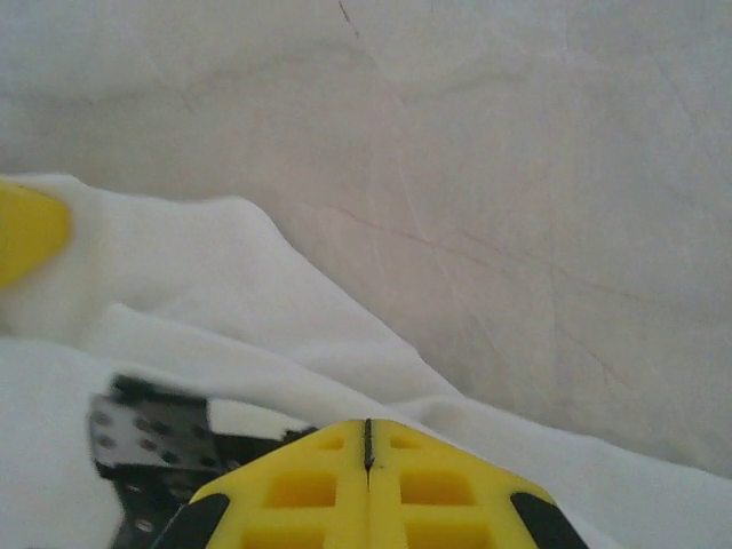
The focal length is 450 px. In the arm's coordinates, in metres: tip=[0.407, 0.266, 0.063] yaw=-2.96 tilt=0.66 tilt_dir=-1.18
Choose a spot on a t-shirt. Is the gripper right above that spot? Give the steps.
T-shirt: pixel (219, 287)
Going straight down, the gripper lands at: (387, 423)
Offset right in the picture: about -0.053 m
Offset up in the picture: about 0.040 m
Picture right, in the arm's axes = (cos(yaw), sin(yaw)) = (cos(-2.96), sin(-2.96)) = (-0.984, -0.181)
Picture up, in the arm's axes = (-sin(yaw), cos(yaw)) = (0.181, -0.984)
Move = offset right * picture right + offset up * picture up = -0.053 * (-0.984, -0.181) + 0.040 * (0.181, -0.984) = (0.059, -0.030) m
New position = tip + move = (0.407, 0.266) + (0.059, -0.030) = (0.466, 0.236) m
Length of the move = sqrt(0.059^2 + (-0.030)^2) = 0.066 m
Lined up (within 0.02 m)? 0.066 >= 0.02, so no
